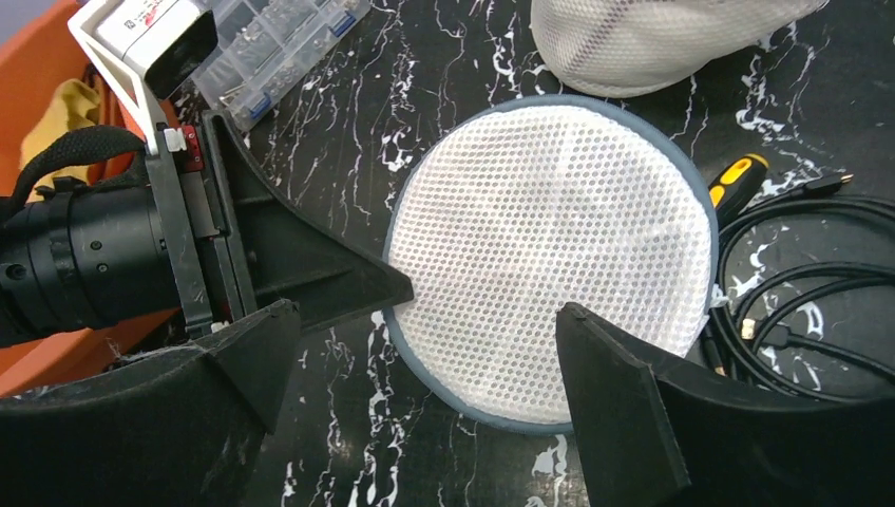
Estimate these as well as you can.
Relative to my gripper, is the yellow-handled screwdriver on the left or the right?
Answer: right
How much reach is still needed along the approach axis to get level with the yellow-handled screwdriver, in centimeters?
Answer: 14.3
